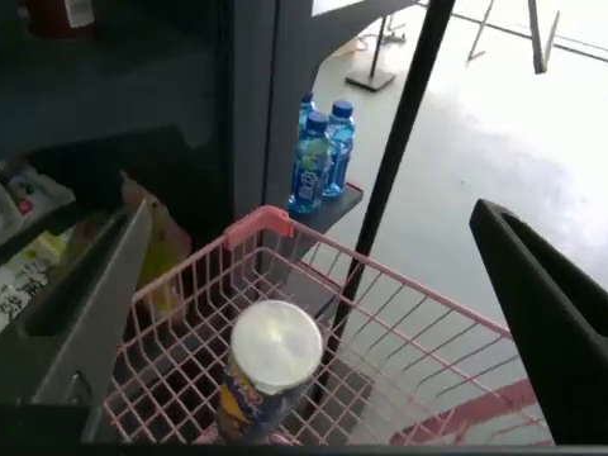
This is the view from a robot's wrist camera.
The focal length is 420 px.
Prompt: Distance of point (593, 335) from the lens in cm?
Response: approx. 8.0 cm

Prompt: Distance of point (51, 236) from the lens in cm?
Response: approx. 68.3 cm

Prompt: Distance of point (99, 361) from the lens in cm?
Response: approx. 8.7 cm

